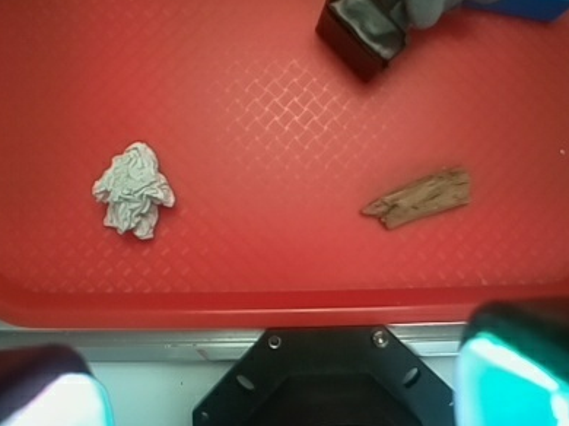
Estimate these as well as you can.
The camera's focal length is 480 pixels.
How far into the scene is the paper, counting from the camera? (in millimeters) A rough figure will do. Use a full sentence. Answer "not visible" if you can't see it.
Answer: The depth of the paper is 255 mm.
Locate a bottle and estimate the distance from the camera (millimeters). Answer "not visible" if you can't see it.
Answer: not visible
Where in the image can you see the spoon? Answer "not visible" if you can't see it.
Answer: not visible
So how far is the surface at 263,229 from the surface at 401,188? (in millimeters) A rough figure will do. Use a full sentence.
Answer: The vector from the surface at 263,229 to the surface at 401,188 has a length of 84 mm.
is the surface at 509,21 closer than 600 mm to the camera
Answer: Yes.
